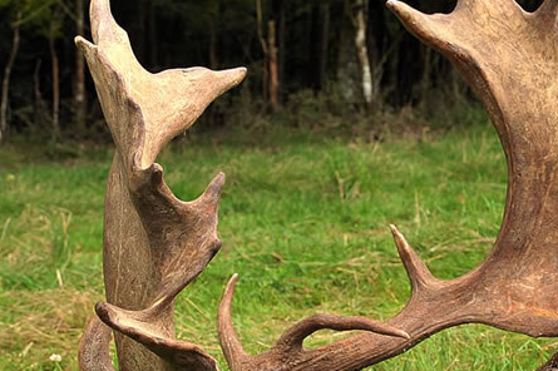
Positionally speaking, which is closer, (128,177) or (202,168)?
(128,177)

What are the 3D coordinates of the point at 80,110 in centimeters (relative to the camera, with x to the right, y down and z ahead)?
(-326, -122, 1678)

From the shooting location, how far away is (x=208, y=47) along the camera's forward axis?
30.6 meters

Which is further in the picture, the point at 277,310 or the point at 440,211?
the point at 440,211

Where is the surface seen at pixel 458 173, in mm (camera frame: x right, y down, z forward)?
(1749, -118, 9626)

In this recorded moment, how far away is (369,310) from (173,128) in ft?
10.6

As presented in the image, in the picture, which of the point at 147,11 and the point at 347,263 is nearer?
the point at 347,263

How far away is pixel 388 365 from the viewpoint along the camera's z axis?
4.20m

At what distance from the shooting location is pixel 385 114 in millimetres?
14598

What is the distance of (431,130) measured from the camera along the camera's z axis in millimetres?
13705

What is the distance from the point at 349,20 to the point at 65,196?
8818 mm

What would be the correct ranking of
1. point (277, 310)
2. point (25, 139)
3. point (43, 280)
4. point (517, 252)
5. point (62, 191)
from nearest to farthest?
1. point (517, 252)
2. point (277, 310)
3. point (43, 280)
4. point (62, 191)
5. point (25, 139)

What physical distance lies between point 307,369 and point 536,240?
30.7 inches

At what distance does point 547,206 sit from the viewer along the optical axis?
113 inches

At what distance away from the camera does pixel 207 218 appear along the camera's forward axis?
2.21 meters

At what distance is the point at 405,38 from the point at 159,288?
20.5 metres

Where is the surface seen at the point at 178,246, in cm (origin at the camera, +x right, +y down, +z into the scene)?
(-22, 14, 224)

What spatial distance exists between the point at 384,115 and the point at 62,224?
23.1 feet

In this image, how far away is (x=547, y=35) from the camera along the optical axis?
2915 mm

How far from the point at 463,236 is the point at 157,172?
4556 mm

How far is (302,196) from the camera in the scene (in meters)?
9.03

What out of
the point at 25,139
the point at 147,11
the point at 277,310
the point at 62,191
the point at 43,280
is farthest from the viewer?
the point at 147,11

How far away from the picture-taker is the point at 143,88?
8.16ft
